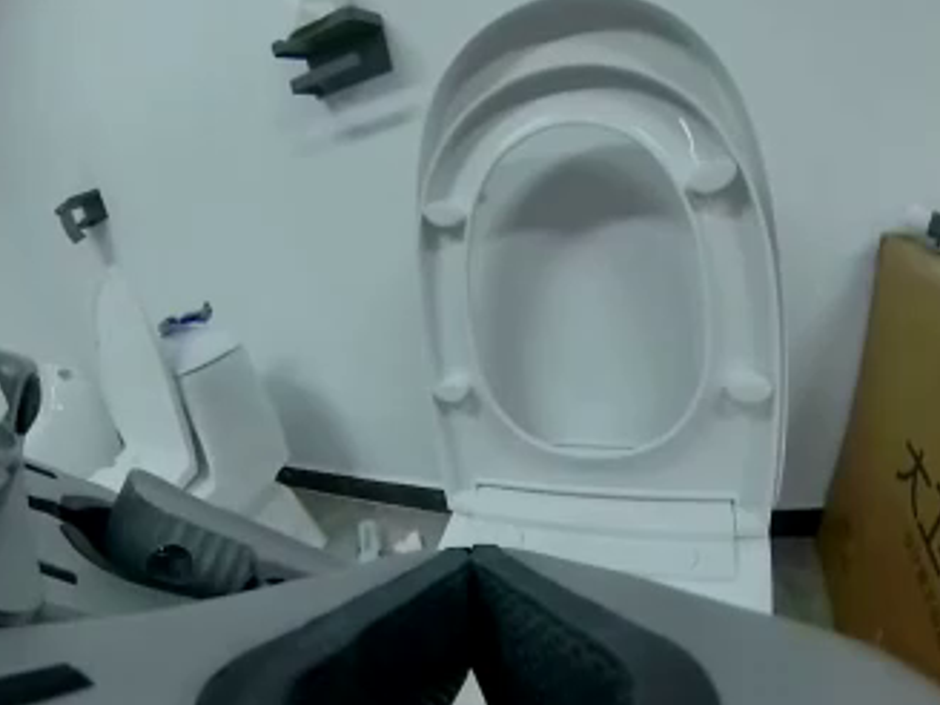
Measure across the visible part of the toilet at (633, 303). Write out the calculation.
Real size ≈ 34.8 cm
Edges: (425, 303), (778, 303)
Apparent size = 778 - 425 = 353 px
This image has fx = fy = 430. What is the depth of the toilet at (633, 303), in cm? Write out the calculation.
Distance from the camera = focal length × real size / apparent size = 430 × 34.8 / 353 = 42.4 cm
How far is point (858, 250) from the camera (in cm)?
51.6
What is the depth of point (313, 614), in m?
0.073
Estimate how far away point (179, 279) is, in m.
1.106
